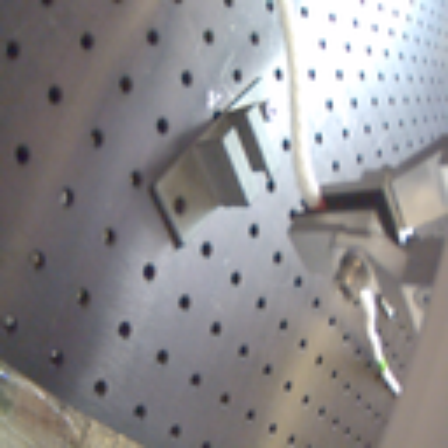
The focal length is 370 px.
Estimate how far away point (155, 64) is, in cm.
17.4
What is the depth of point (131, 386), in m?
0.172
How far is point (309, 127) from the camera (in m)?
0.246
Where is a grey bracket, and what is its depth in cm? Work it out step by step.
Position in the image: (225, 166)
Edge pixels: (193, 146), (247, 200)
Size in the image = √((247 − 193)² + (200 − 146)²) = 76 px
Actual size ≈ 3.5 cm
Depth = focal length × actual size ÷ size in the image = 370 × 3.5 ÷ 76 = 17.0 cm
